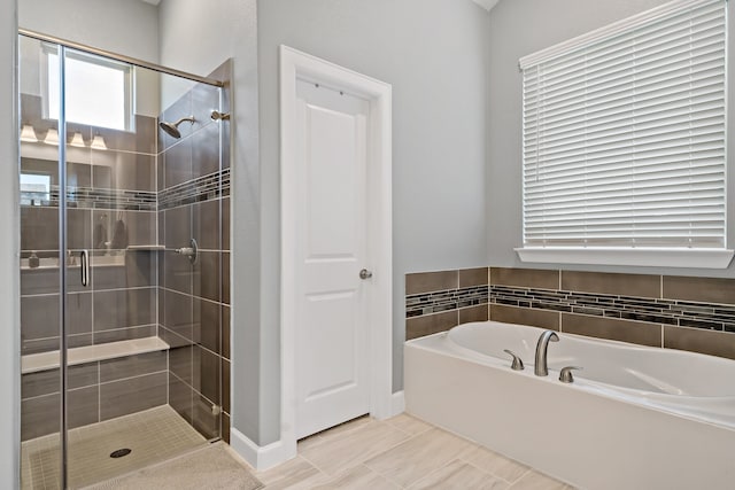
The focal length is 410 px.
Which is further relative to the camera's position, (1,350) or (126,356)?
(126,356)

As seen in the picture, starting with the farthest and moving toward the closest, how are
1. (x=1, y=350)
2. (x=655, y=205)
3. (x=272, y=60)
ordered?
(x=655, y=205), (x=272, y=60), (x=1, y=350)

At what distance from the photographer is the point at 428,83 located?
9.20 ft

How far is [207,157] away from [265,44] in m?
0.69

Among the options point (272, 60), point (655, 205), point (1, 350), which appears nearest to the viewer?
point (1, 350)

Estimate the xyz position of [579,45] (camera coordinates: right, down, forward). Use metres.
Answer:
(1.40, -1.32, 2.72)

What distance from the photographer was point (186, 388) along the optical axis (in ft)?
7.59

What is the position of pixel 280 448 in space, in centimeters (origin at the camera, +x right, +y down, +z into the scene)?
(-43, 101, 206)

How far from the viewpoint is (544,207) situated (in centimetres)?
295

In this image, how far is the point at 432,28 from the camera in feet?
9.27

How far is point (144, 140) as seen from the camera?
7.11 ft

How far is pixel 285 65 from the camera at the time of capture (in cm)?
205

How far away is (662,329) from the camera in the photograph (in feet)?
7.91

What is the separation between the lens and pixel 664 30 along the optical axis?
2387 millimetres

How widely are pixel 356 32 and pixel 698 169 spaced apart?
6.77ft

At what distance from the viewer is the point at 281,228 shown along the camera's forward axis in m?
2.05

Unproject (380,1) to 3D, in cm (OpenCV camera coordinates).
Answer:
(8, -148, 251)

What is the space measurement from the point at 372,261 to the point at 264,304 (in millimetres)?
772

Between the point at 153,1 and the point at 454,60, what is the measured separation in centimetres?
241

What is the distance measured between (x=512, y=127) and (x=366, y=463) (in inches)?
98.5

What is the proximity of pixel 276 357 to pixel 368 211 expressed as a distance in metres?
1.02

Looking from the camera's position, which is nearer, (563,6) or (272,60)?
(272,60)

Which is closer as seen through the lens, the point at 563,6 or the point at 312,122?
the point at 312,122
